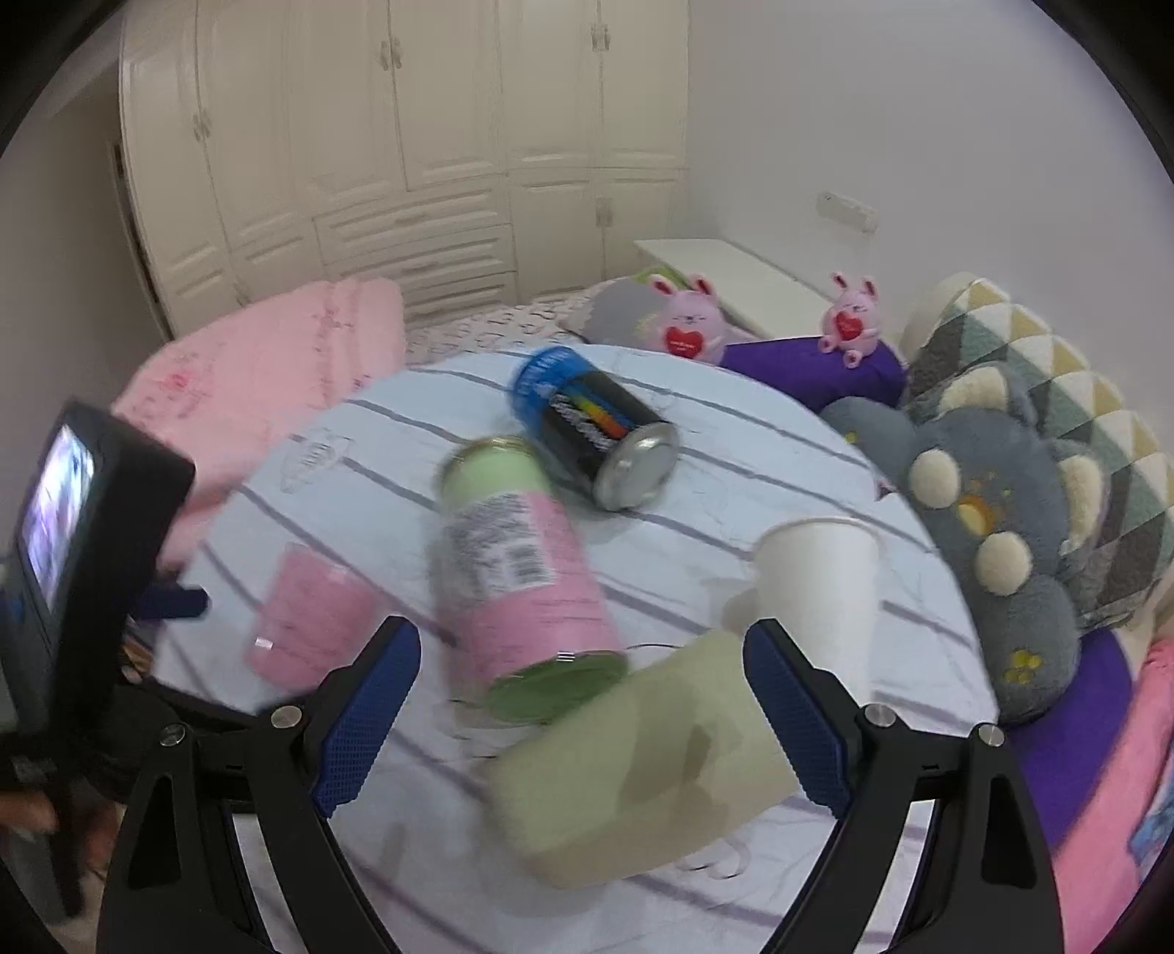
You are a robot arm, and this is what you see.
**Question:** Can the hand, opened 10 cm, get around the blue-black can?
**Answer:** yes

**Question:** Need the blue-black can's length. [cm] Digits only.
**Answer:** 12.1

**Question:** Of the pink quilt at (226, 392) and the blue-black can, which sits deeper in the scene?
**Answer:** pink quilt

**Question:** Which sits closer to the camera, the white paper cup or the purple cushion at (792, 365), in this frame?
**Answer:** white paper cup

